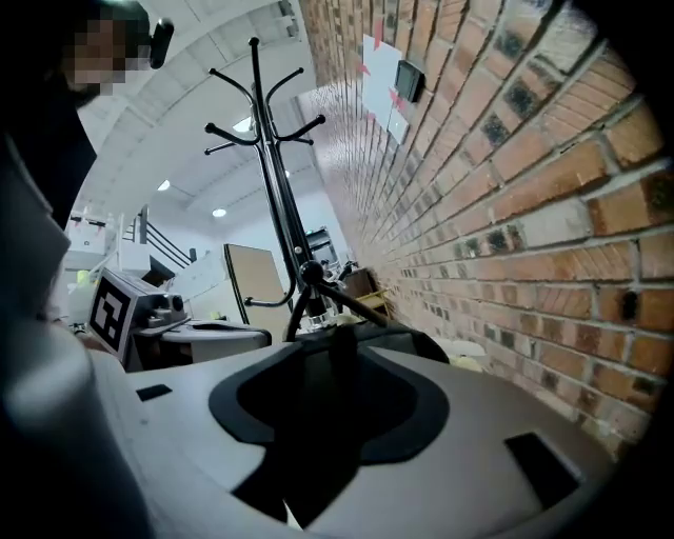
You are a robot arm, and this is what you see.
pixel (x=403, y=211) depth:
0.62 metres
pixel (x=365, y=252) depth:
1.93 metres
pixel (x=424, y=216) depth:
0.48 metres
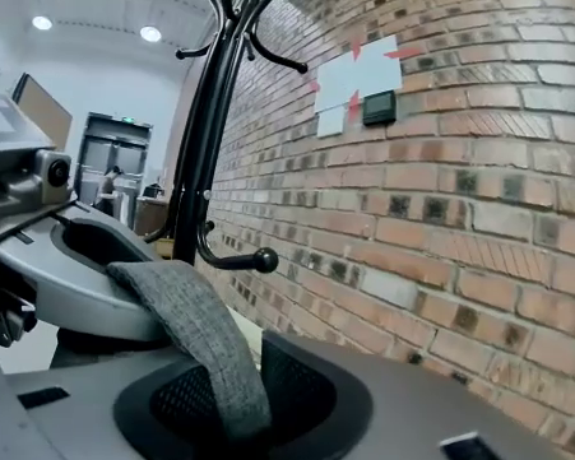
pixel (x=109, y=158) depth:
2.94 metres
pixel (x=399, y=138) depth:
0.41 metres
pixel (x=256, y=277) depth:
0.73 metres
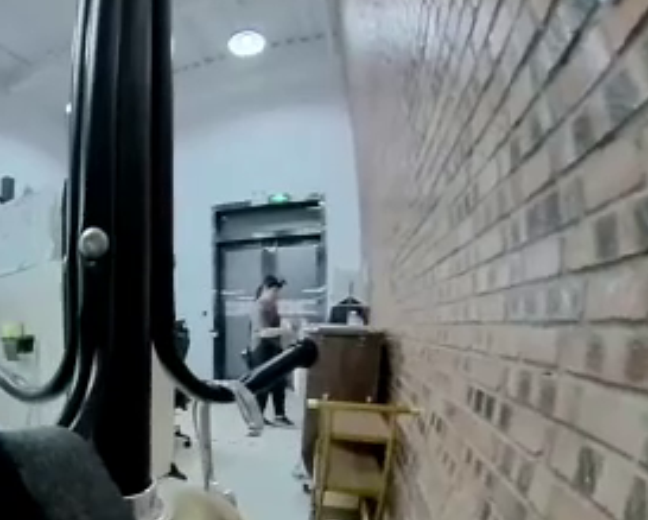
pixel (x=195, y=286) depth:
4.73 metres
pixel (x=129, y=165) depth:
0.14 metres
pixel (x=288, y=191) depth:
4.84 metres
